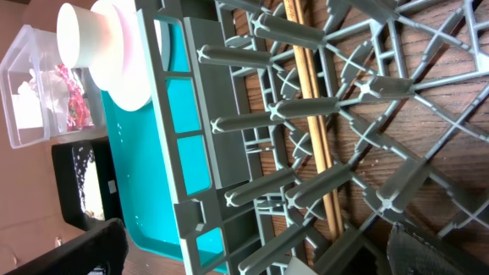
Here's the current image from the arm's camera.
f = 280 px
(1) How far is the teal tray @ [132, 127] displaced sideways from the gripper fingers? No need to be exact. Tell me briefly.
Solution: Looks like 210 mm left.
(2) How far ahead of your fingertips is the teal tray @ [132, 127], counting only the way the gripper faces? No need to be exact. Tell me briefly.
Solution: The teal tray @ [132, 127]: 347 mm.
